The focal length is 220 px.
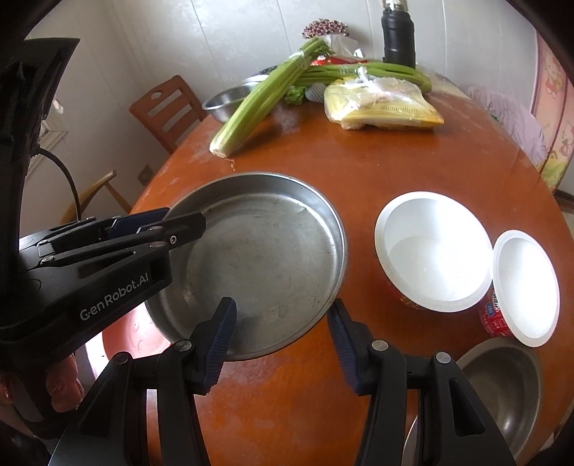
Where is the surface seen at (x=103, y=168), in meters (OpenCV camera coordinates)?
(-0.875, -0.374, 0.763)

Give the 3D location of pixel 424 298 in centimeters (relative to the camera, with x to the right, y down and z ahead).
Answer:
(9.2, 3.5, 12.0)

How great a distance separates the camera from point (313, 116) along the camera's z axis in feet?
1.283

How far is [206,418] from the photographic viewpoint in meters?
0.145

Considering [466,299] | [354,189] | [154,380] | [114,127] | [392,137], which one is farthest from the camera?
[114,127]

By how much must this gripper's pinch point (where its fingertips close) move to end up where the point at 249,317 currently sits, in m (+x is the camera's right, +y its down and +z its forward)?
(-0.022, 0.009, 0.003)

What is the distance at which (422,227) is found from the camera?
0.182 metres

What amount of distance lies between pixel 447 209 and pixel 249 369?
225 millimetres

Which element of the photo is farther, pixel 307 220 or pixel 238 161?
pixel 238 161

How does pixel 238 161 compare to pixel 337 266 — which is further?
pixel 238 161

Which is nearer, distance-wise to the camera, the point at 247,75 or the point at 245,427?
the point at 245,427

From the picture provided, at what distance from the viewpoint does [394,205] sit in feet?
0.540

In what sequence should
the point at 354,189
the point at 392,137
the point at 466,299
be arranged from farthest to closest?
1. the point at 392,137
2. the point at 354,189
3. the point at 466,299

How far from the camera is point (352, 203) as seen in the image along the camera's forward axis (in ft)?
0.804

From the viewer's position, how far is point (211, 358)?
0.074 meters

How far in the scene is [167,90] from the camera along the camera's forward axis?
2.720ft

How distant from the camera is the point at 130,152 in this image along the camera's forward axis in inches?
35.78

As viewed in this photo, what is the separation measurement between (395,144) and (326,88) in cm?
19.8

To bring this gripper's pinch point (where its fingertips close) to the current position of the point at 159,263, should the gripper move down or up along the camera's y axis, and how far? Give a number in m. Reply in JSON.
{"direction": "up", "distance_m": 0.029}

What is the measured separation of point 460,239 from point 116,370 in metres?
0.249

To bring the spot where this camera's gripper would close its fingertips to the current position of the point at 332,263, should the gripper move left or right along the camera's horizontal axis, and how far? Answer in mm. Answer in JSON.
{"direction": "right", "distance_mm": 29}

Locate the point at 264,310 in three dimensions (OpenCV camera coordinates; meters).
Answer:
(-0.011, 0.041, 0.133)

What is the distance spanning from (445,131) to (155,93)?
4.041 feet

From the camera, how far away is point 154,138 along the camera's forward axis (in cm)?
105.9

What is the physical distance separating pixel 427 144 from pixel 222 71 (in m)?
1.096

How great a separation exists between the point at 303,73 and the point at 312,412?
0.569 m

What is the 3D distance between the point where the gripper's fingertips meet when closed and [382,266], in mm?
70
